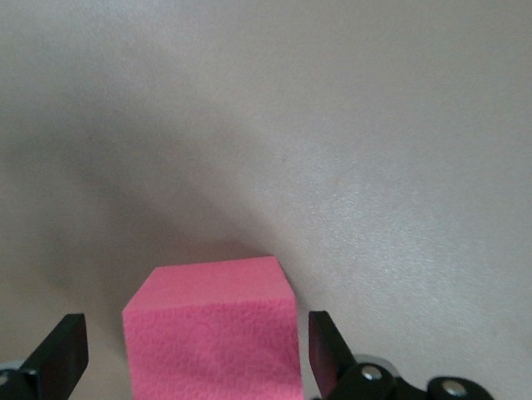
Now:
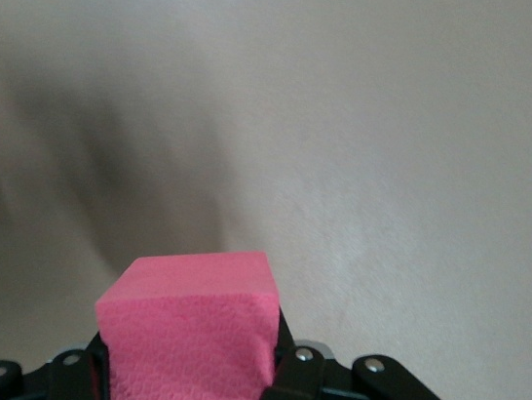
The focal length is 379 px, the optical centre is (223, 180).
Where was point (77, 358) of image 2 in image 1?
on the gripper
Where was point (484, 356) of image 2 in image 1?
[453, 279]
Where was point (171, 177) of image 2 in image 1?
[16, 180]
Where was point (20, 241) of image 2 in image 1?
out of view
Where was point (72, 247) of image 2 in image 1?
out of view
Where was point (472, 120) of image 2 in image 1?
[341, 2]
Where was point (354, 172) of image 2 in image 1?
[223, 107]
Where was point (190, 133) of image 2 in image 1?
[21, 123]
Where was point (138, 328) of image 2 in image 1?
moved
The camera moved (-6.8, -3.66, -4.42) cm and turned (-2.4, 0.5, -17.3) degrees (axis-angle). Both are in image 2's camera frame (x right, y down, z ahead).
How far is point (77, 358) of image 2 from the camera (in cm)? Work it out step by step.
In image 1: it moves with the camera, so can't triangulate
Depth by eye: about 11.3 cm
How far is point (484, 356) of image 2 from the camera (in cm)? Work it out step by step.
In image 1: (453, 279)
Lens distortion: small
With the camera's turn undone = (453, 279) rotated by (2.4, -0.5, 17.3) degrees = (409, 324)
Parallax in x = 409 - 484 = -75 px
Pixels from centre = 409 - 223 = 186 px
Depth = (focal length * move right - pixels from centre * move ahead) / parallax = (379 * (-6.8) - 186 * (-4.42)) / (-75) = (-2577.2 - (-822.12)) / (-75) = -1755.08 / (-75) = 23.4 cm
